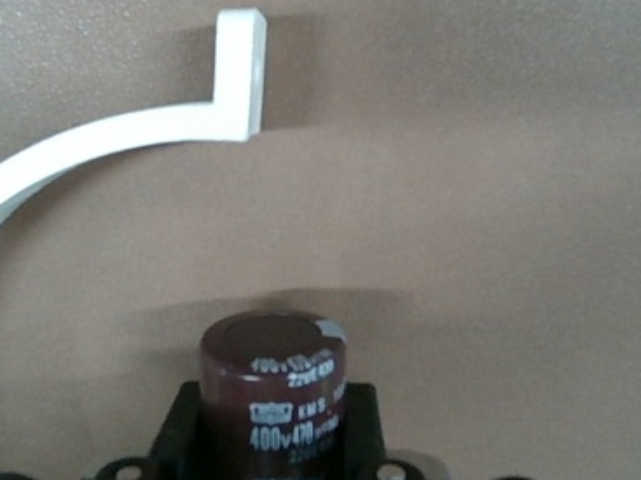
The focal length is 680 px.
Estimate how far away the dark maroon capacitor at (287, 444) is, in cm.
14.0
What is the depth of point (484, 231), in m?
0.16
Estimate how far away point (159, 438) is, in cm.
13.5
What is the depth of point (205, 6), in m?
0.15
